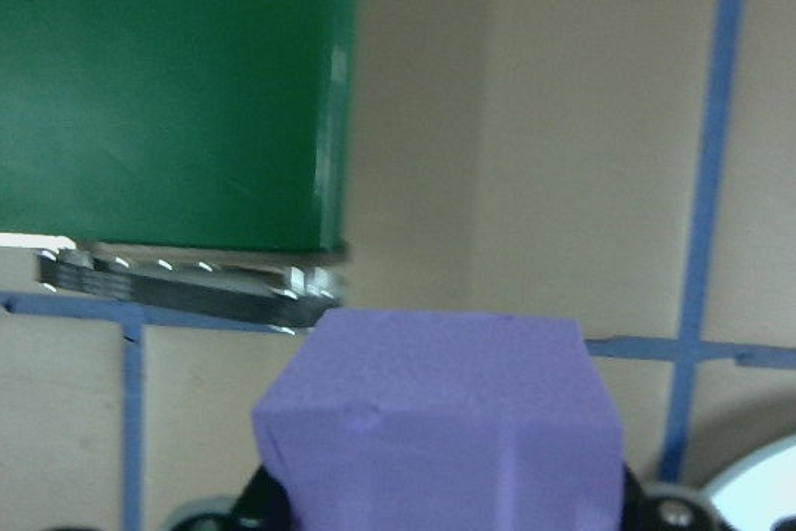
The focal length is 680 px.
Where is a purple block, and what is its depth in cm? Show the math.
Position in the image: (420, 432)
Edge pixels: (255, 432), (621, 432)
Span in the image = 621 - 255 = 366 px
True span ≈ 6.1 cm
Distance = focal length × true span / span in the image = 680 × 6.1 / 366 = 11.3 cm
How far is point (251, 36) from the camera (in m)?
0.22
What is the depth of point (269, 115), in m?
0.22
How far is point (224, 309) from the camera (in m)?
0.23
